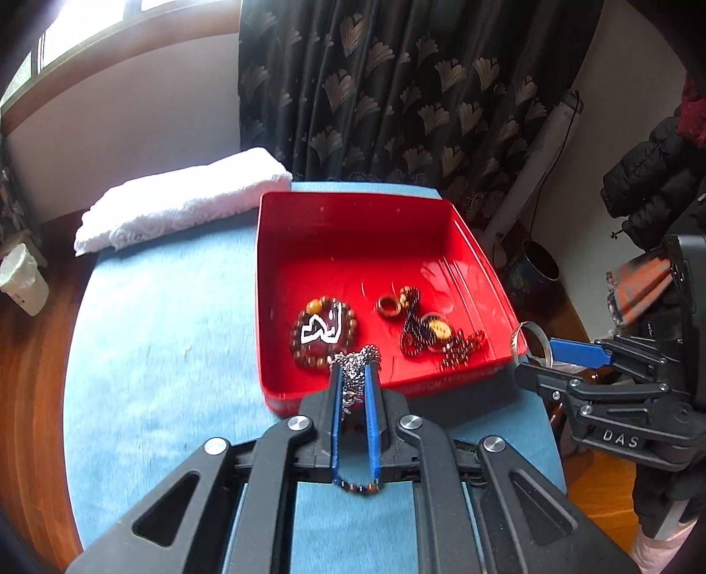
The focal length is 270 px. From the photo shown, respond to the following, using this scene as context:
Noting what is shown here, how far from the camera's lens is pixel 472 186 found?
1.070 meters

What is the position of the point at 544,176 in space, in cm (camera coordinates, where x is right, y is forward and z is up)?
(76.3, 79.3, 49.0)

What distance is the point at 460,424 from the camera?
0.241 meters

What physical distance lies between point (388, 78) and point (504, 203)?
2.409 feet

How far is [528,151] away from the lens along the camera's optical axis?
848mm

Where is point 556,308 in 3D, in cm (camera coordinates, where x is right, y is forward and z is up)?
(98.0, 103.0, -4.2)

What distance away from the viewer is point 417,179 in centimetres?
107.6

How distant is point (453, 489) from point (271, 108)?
0.964 m

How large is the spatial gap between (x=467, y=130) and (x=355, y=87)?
462 millimetres

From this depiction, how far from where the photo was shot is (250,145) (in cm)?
78.2

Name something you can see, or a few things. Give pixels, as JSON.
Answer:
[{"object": "limp silver chain", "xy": [353, 371]}]

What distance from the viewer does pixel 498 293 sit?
0.891 ft

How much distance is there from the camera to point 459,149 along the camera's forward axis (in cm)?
88.2

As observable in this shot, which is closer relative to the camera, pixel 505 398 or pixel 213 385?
pixel 213 385

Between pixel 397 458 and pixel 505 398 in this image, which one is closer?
pixel 397 458

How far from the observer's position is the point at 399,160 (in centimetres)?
98.0

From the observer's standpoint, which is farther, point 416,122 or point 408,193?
point 416,122

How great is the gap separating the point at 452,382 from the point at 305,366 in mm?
139
